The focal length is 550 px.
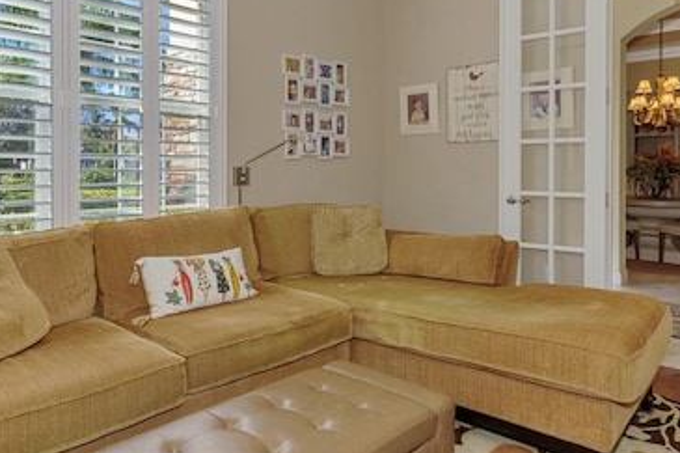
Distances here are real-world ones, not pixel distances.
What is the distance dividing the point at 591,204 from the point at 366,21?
211 cm

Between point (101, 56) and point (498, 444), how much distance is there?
2522mm

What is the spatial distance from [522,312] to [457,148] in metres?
1.93

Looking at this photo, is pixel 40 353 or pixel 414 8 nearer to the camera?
pixel 40 353

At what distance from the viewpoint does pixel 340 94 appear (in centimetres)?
403

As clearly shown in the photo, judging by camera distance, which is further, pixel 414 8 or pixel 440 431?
pixel 414 8

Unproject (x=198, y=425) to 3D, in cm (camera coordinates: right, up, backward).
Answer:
(-39, -53, -153)

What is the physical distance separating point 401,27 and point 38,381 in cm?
368

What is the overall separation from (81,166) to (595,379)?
2357 millimetres

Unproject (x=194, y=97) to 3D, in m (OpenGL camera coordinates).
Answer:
(-0.85, 0.75, -3.05)

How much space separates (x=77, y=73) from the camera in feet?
8.14

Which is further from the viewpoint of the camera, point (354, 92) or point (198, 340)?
point (354, 92)

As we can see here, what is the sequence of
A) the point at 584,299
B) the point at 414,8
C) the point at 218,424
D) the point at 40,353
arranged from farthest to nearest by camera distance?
the point at 414,8, the point at 584,299, the point at 40,353, the point at 218,424

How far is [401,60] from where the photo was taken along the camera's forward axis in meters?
4.35

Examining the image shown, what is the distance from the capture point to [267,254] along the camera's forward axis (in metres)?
3.12

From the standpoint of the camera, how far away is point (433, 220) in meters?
4.31

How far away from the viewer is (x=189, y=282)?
7.99 feet

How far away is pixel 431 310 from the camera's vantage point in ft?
8.27

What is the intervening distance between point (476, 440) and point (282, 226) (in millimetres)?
1474

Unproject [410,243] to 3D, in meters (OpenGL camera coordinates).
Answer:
(0.41, -0.08, -3.32)

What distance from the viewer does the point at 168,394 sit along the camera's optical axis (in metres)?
1.90

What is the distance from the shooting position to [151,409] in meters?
1.86

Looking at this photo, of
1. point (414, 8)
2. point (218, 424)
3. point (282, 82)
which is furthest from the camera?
point (414, 8)
